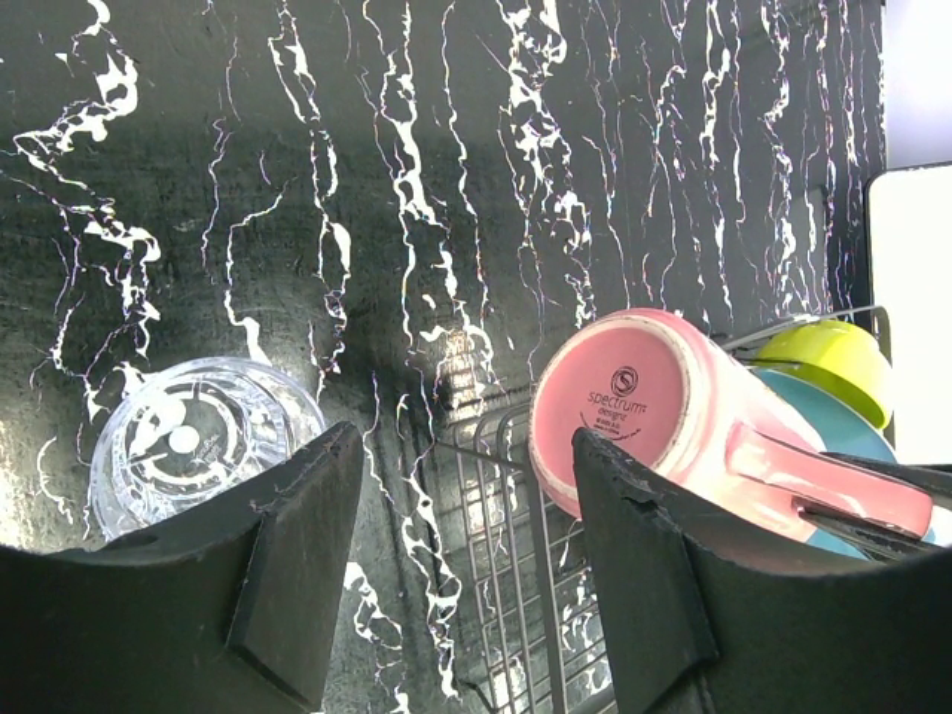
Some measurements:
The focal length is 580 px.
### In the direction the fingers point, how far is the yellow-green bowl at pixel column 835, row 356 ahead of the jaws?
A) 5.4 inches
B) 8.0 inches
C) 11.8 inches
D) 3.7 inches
B

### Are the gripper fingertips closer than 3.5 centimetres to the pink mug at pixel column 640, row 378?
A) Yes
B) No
B

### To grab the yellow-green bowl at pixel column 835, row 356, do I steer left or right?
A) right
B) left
A

